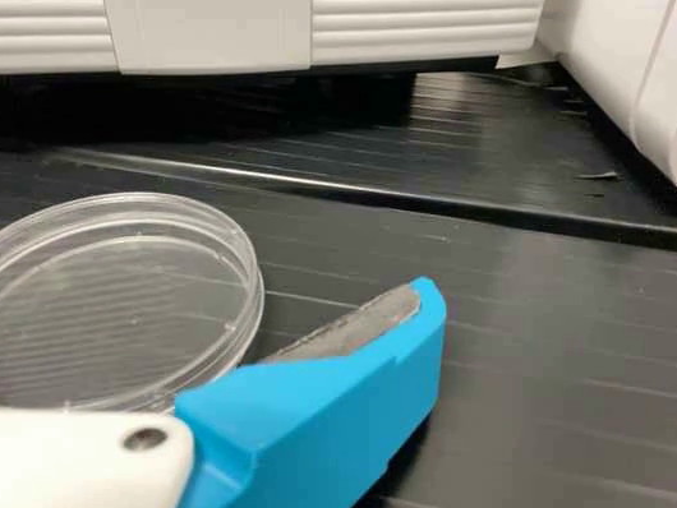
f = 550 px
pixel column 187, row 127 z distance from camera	237 millimeters
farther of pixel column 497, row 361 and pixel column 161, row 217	Pixel column 161, row 217
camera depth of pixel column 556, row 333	158 millimeters
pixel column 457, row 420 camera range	140 millimeters
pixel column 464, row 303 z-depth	166 millimeters
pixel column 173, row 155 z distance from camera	224 millimeters
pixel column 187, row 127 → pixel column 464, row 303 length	142 millimeters
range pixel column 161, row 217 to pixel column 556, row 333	130 millimeters
